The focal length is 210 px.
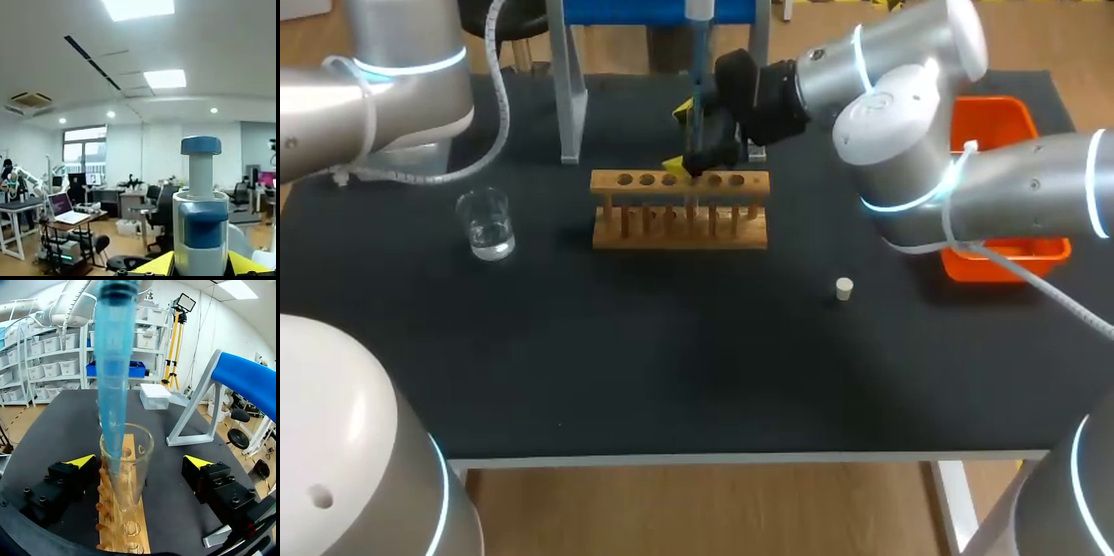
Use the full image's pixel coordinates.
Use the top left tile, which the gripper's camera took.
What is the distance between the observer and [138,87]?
11.869 feet

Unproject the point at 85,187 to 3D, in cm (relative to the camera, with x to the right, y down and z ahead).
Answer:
(-140.5, 120.6, 516.0)

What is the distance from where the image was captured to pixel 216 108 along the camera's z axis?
4261mm

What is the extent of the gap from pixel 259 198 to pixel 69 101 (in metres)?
4.79

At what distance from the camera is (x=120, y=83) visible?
3.42 meters

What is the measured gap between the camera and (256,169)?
4.58 metres

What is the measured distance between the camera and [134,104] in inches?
168.75

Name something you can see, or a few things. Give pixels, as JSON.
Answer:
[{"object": "pipette", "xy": [201, 225]}]

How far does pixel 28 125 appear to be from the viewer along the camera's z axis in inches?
202.05

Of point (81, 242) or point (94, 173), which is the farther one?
point (94, 173)

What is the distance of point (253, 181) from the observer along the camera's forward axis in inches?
175.45

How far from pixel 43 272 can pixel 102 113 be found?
359.3cm

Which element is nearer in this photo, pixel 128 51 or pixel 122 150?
pixel 128 51

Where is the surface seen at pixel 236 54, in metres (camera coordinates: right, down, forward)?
(1.134, -1.108, 2.247)

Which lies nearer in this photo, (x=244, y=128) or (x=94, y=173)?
(x=244, y=128)

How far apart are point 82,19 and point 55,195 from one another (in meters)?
1.78

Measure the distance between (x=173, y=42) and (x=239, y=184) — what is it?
365.8cm

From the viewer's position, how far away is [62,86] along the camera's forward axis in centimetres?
335.1
